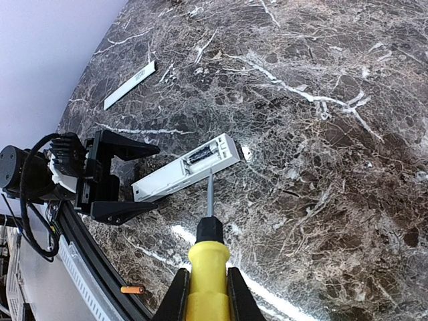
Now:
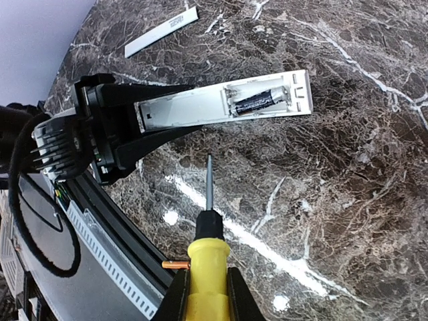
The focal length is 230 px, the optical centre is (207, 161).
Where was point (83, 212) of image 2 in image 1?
[69, 244]
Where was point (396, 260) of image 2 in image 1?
[347, 285]
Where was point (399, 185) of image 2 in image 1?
[338, 197]
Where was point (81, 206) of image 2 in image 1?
[68, 239]
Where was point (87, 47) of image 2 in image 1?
[80, 102]
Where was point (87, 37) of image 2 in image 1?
[81, 93]
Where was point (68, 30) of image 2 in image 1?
[67, 87]
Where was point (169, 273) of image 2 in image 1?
[128, 298]
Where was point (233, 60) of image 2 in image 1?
[177, 102]
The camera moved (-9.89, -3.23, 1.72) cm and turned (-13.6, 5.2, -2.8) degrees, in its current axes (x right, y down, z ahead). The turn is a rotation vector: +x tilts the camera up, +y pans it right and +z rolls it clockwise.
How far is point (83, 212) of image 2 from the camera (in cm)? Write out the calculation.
In image 1: (69, 244)
Lens distortion: too large to triangulate
Depth by eye ≈ 39.1 cm
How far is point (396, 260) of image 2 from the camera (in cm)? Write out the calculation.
In image 1: (347, 285)
Lens distortion: too large to triangulate
Depth by eye ≈ 17.3 cm
